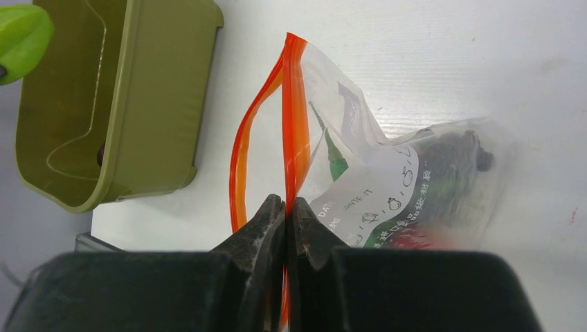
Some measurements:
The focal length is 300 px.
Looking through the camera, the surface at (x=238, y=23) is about 47.1 centimetres away.
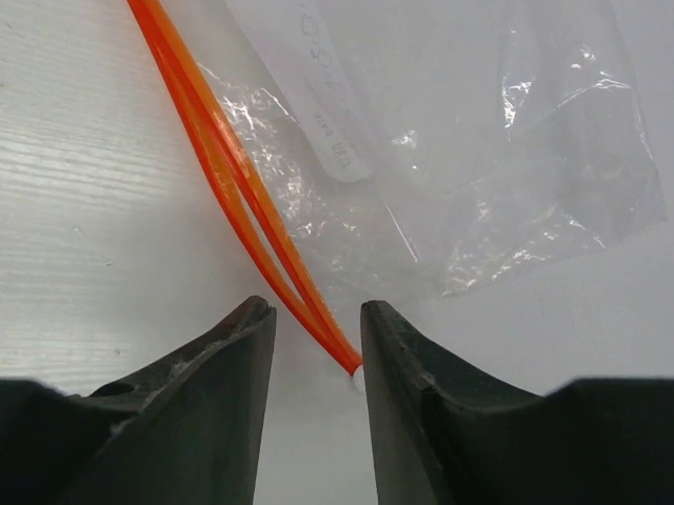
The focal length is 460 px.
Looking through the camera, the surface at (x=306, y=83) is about 27.0 centimetres away.
